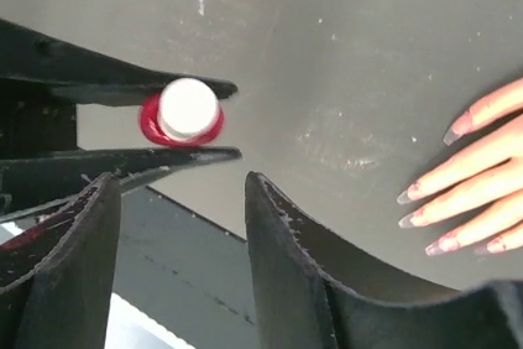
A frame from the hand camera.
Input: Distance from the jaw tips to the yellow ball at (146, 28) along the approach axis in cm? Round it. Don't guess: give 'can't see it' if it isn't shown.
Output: can't see it
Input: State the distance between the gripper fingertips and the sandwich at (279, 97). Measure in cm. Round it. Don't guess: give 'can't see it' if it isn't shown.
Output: can't see it
Input: Do you have the pale pink nails in sight?
Output: yes
